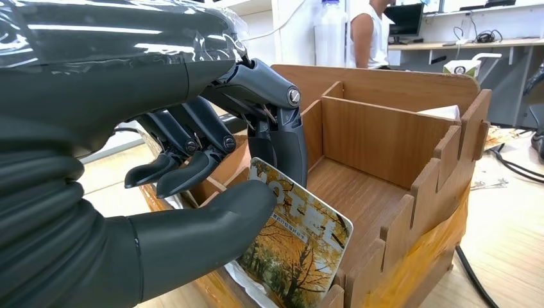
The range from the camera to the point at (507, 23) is 64.4 in.
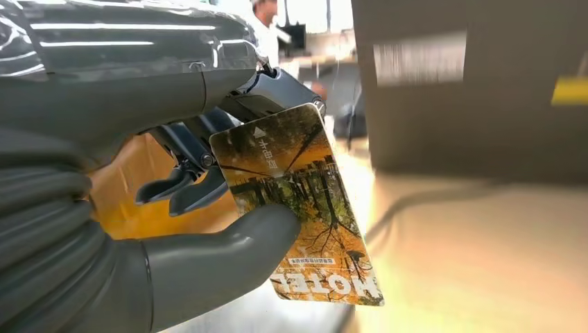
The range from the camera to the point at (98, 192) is 6.8 in.
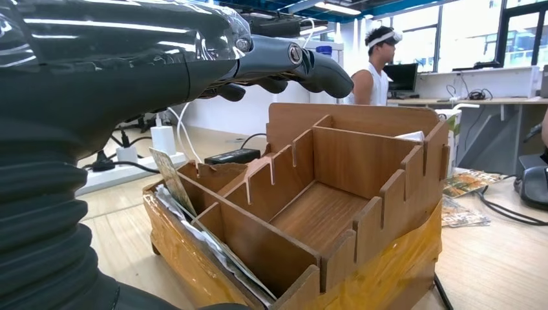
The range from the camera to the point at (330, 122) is 9.6 in.
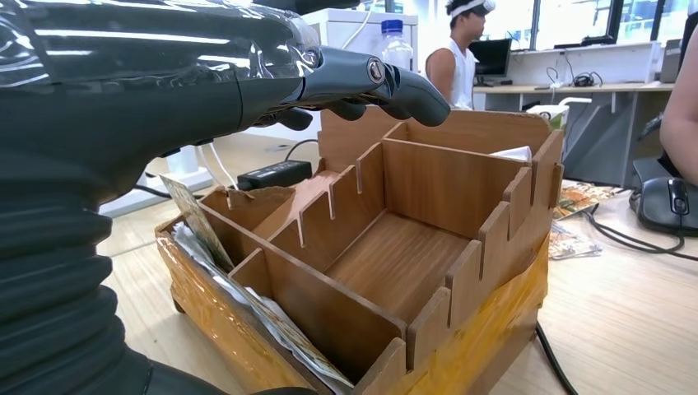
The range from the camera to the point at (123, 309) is 10.4 in.
